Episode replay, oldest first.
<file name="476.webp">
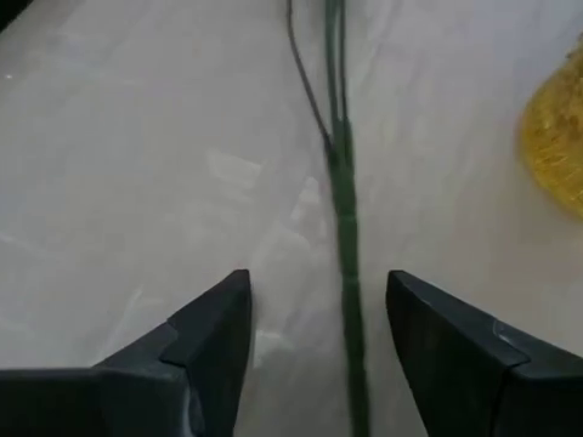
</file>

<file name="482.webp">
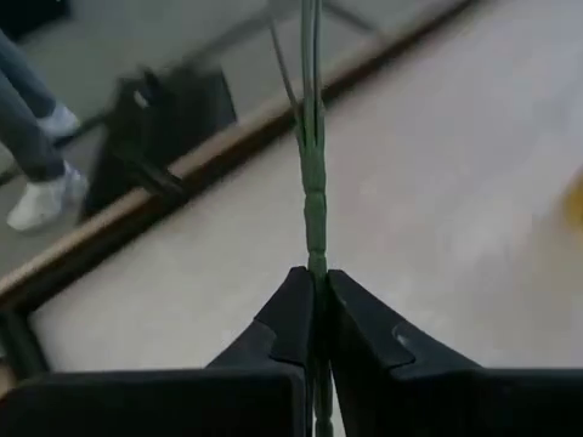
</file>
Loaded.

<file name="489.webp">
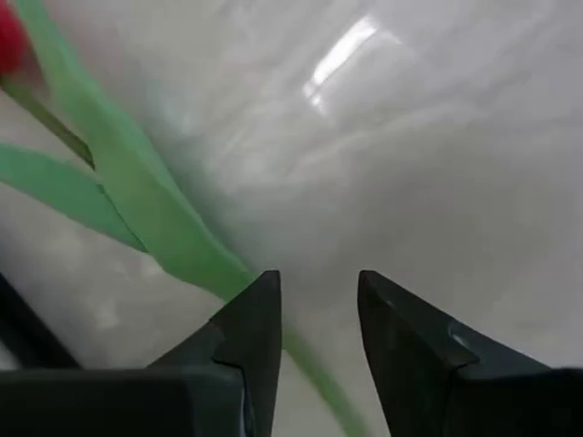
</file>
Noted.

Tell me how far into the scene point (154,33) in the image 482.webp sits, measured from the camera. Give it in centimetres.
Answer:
about 199.8 cm
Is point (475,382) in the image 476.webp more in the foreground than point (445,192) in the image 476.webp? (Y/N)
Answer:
Y
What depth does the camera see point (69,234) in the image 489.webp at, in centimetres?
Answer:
about 12.8 cm
